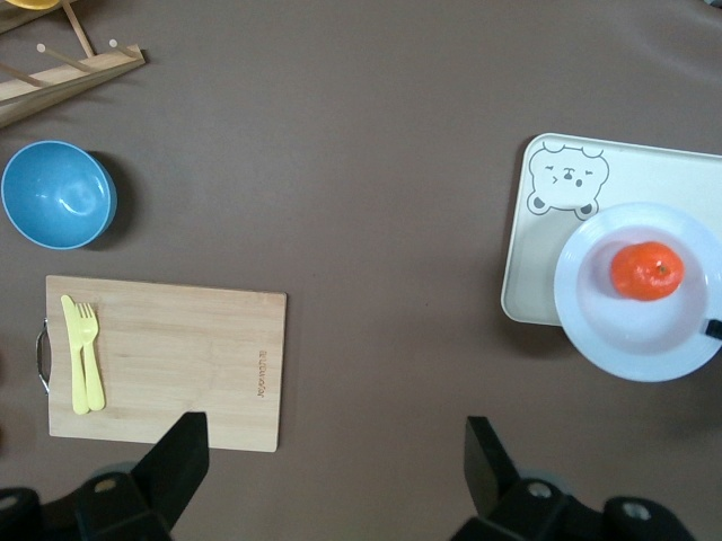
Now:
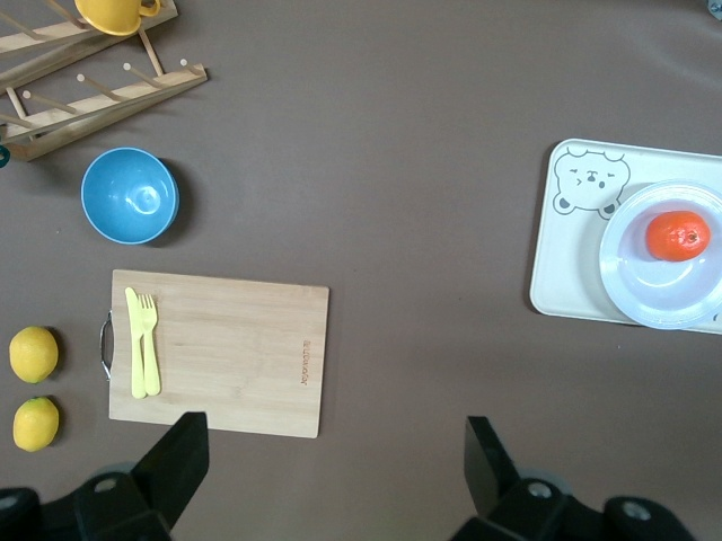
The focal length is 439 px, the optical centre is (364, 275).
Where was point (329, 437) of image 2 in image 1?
[290, 451]
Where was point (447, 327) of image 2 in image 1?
[413, 335]
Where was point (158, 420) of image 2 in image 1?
[103, 437]
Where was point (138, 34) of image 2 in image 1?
[61, 8]
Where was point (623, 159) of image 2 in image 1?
[602, 156]
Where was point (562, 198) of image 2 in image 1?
[536, 198]
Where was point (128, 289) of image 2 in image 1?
[63, 296]
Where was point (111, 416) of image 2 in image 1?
[51, 433]
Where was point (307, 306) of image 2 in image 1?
[262, 313]
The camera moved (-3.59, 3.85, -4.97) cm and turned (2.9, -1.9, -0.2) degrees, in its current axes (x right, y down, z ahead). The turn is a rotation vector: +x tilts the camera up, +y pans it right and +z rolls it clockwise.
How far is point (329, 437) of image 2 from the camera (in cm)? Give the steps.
Same point in image 1: (290, 451)
Lens distortion: small
With the camera's turn undone = (290, 451) rotated by (-2.9, 1.9, 0.2) degrees = (303, 476)
Parallax in y = 476 - 437 = 39 px
Pixels from centre = 476 - 275 = 201 px
Depth = (focal length * move down - pixels from centre * move ahead) / parallax = (439 * 3.85 - 201 * (-4.97)) / 39 = (1690.15 - (-998.97)) / 39 = 2689.12 / 39 = 69.0 cm
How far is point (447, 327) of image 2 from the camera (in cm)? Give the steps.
Same point in image 1: (413, 335)
Lens distortion: small
With the camera's turn undone = (413, 335) rotated by (-2.9, 1.9, 0.2) degrees = (428, 358)
Parallax in y = 358 - 327 = 31 px
Pixels from centre = 358 - 275 = 83 px
Depth = (focal length * move down - pixels from centre * move ahead) / parallax = (439 * 3.85 - 83 * (-4.97)) / 31 = (1690.15 - (-412.51)) / 31 = 2102.66 / 31 = 67.8 cm
